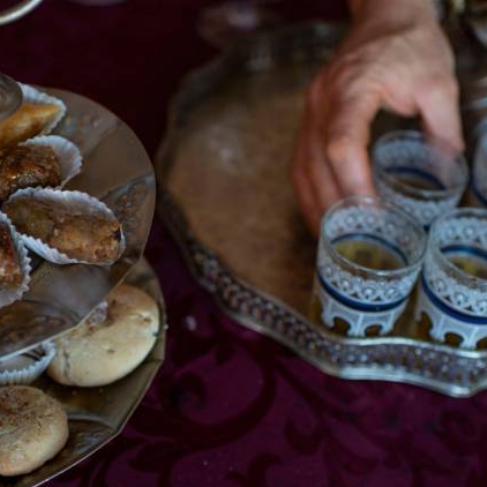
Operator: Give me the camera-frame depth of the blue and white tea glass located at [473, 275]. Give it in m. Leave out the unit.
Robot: 0.715
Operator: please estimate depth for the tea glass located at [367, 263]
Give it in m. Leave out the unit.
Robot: 0.716
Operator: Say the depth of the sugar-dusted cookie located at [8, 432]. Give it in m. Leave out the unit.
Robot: 0.572
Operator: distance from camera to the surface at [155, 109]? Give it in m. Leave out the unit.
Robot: 0.901
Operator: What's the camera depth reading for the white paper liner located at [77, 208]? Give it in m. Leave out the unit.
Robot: 0.580
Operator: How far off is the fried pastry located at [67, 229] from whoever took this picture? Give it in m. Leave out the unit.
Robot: 0.553
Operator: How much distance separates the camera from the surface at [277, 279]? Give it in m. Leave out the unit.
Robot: 0.754
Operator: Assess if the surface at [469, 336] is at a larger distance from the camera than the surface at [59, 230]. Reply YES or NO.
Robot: YES
